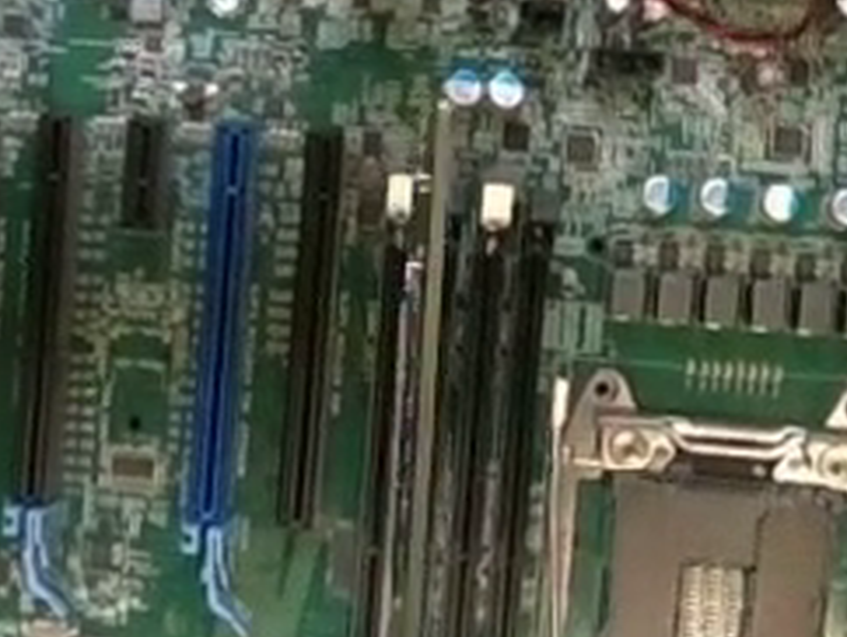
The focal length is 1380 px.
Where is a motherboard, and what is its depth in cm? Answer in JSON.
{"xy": [236, 316], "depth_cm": 31.4}
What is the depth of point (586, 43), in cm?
31.3
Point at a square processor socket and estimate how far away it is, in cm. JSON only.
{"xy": [719, 565], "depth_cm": 31.2}
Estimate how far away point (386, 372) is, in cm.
31.4
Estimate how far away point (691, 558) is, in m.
0.312
